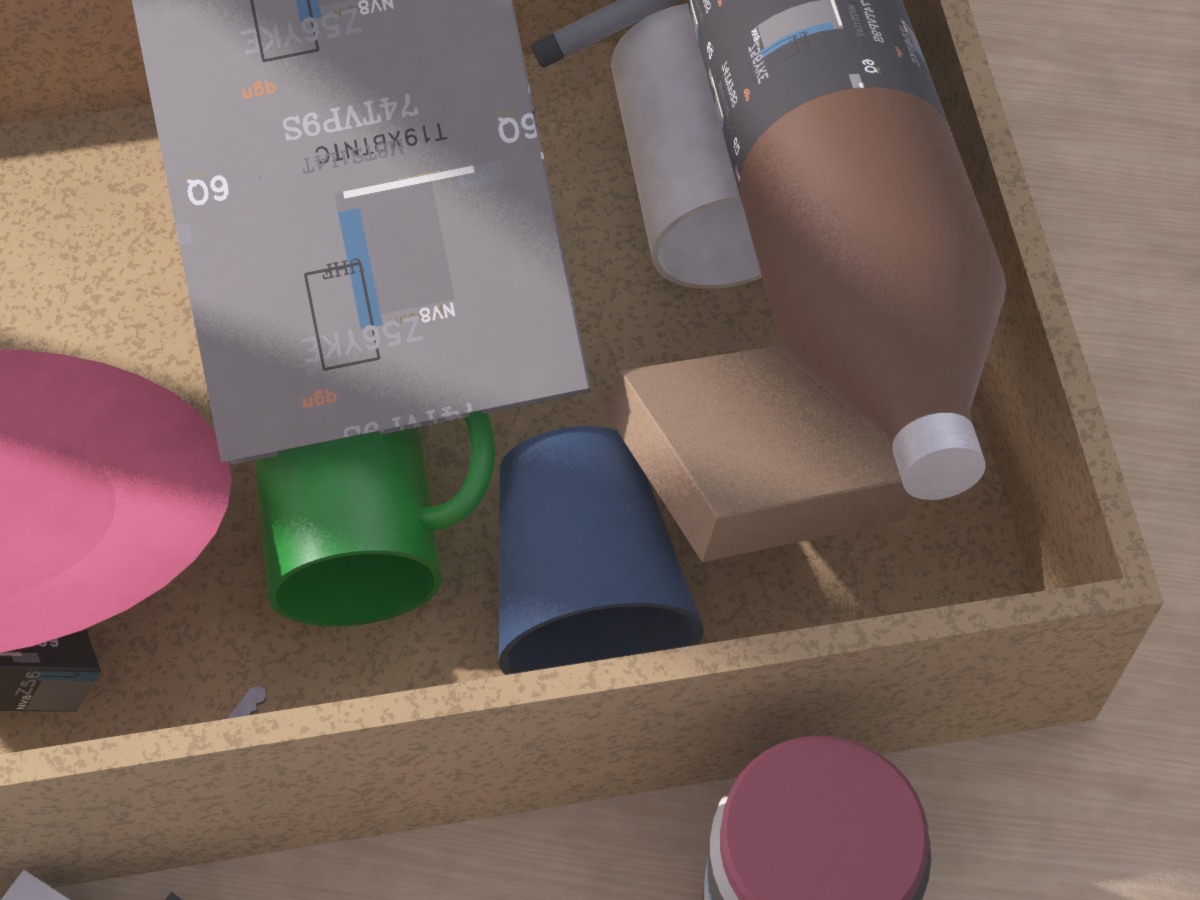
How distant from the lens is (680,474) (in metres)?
0.798

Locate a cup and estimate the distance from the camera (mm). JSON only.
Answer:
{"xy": [585, 556], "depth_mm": 794}

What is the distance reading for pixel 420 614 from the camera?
0.870m

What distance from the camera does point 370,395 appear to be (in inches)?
32.15

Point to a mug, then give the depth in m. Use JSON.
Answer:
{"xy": [356, 517], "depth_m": 0.813}

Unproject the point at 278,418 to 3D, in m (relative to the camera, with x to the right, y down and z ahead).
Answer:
(-0.129, -0.013, 0.816)

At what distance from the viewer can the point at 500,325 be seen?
0.818m

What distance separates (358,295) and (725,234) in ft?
0.700

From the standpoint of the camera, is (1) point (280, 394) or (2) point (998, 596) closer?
(1) point (280, 394)

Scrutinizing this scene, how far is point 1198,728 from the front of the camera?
2.777ft

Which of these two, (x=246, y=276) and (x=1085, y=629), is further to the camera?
(x=246, y=276)

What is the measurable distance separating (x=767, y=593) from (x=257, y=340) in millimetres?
242

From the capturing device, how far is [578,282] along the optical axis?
95.0 cm

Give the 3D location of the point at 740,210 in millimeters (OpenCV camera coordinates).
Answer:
(67, -114, 961)

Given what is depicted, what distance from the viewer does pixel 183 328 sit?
3.082 ft

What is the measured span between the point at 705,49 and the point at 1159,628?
314 mm

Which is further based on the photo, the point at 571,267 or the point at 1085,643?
the point at 571,267

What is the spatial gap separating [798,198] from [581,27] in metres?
0.216

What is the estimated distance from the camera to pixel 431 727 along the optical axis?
73.2cm
